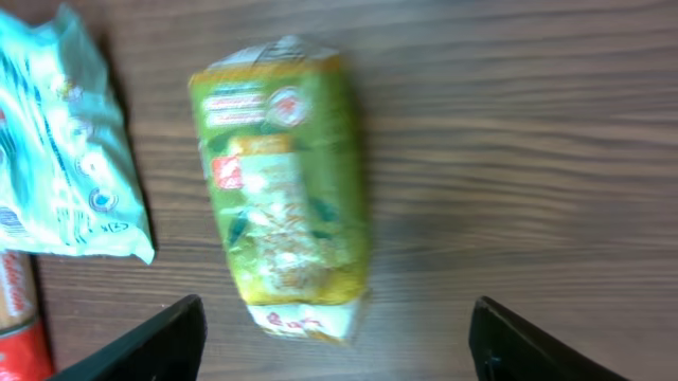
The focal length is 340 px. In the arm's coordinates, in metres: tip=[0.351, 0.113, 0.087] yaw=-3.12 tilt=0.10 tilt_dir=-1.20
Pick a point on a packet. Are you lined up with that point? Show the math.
Packet: at (277, 122)
Where the gripper would land: (340, 226)
Gap right in the image ≈ -0.025 m
Gap up in the image ≈ 0.046 m
Image right, in the arm's axes = (cos(yaw), sin(yaw)) = (cos(-3.12), sin(-3.12)) = (-1.000, -0.022)
Image up, in the arm's axes = (-sin(yaw), cos(yaw)) = (0.022, -1.000)
Move = gap right * image right + gap up * image up = -0.025 * (-1.000, -0.022) + 0.046 * (0.022, -1.000) = (0.026, -0.045) m
Goal = tip + move = (0.351, 0.113) + (0.026, -0.045) = (0.377, 0.068) m
Length of the move = sqrt(0.026^2 + (-0.045)^2) = 0.052 m
Lined up (within 0.02 m)? 0.052 >= 0.02, so no
